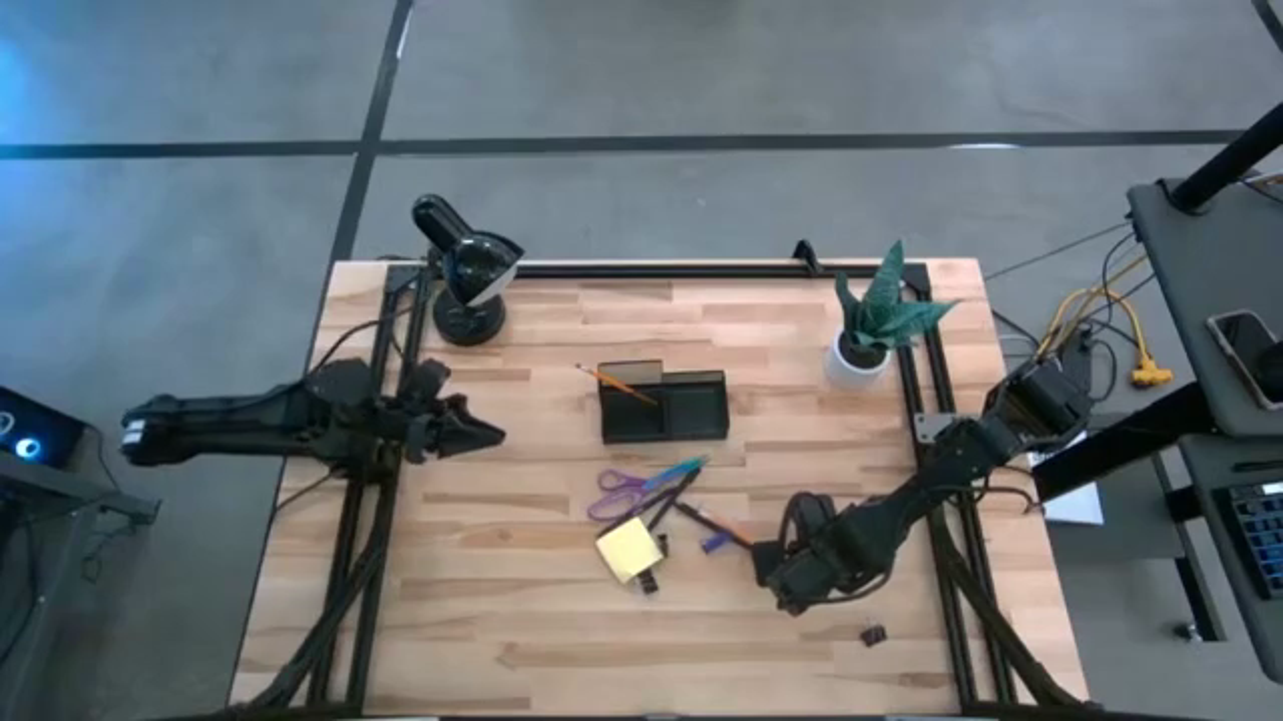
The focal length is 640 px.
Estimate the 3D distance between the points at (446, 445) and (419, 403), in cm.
6.2
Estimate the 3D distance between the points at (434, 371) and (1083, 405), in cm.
72.7
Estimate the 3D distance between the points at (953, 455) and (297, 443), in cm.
83.9
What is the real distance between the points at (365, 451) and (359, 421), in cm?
13.7
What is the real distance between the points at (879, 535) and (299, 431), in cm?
69.3
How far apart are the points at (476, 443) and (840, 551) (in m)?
0.462
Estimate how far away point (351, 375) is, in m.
0.736
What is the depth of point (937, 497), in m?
0.677
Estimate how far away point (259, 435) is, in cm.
88.1
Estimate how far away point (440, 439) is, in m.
0.787
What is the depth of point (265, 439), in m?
0.882
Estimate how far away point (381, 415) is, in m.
0.797
